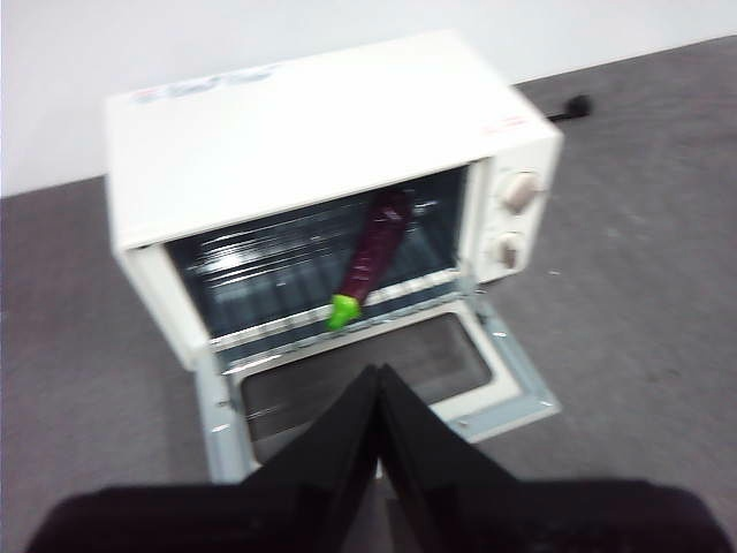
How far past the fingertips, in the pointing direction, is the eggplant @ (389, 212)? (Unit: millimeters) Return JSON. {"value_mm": 379}
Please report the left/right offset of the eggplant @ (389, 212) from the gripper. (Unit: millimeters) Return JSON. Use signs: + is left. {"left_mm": -11}
